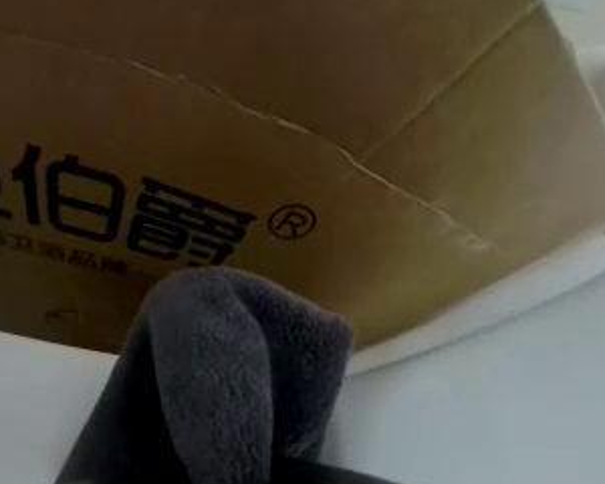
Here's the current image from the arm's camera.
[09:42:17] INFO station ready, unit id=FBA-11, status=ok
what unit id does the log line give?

FBA-11

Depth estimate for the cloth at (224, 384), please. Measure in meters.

0.081 m

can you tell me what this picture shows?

a dark grey fuzzy cloth is held up in front of a brown cardboard box with black printing, with a pale white surface around it.

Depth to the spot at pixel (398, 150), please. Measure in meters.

0.178 m

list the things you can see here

a cardboard box, a dark grey cloth, a white surface

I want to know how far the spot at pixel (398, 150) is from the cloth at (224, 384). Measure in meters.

0.155 m

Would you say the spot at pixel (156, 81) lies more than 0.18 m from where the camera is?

no

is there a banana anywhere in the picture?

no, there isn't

